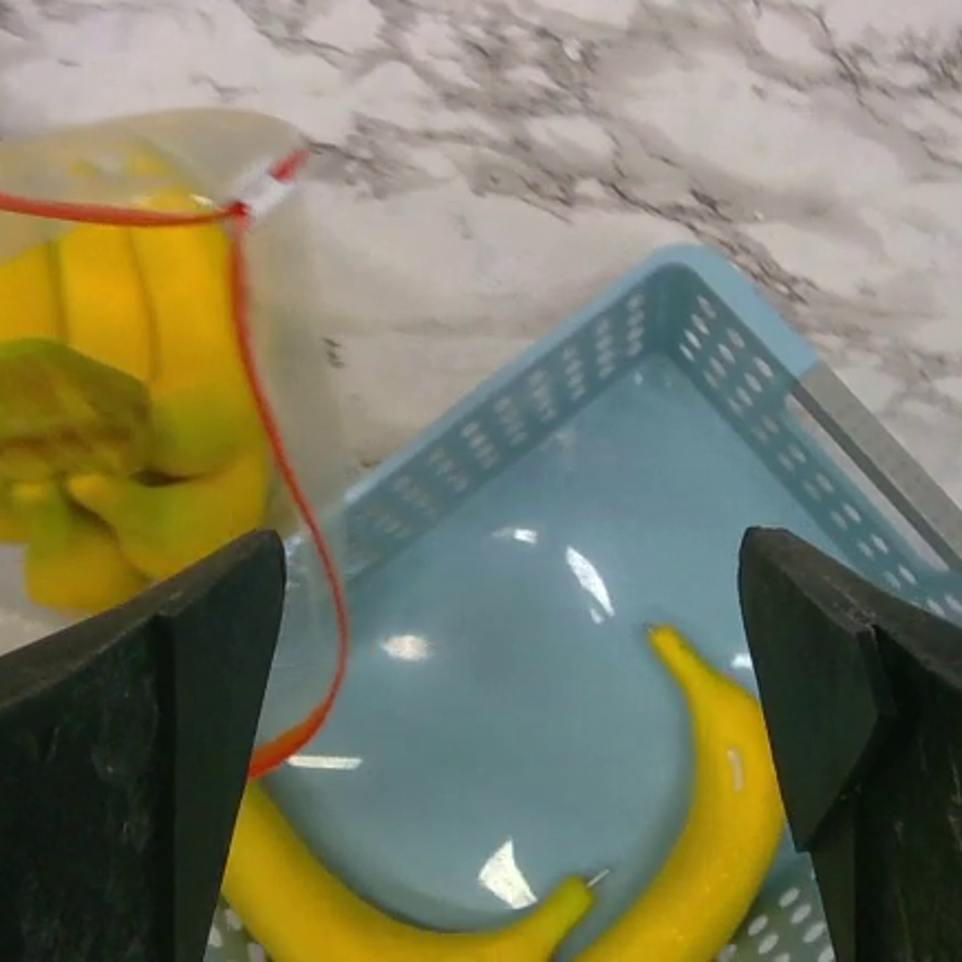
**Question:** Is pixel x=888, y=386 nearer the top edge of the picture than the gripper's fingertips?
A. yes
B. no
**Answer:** A.

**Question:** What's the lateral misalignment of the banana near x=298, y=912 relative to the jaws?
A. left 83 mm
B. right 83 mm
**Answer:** A.

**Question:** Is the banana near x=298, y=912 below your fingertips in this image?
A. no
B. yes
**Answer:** B.

